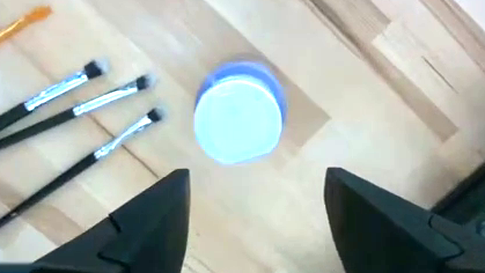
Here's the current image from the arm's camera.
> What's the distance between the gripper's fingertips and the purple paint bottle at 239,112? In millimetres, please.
23 mm.
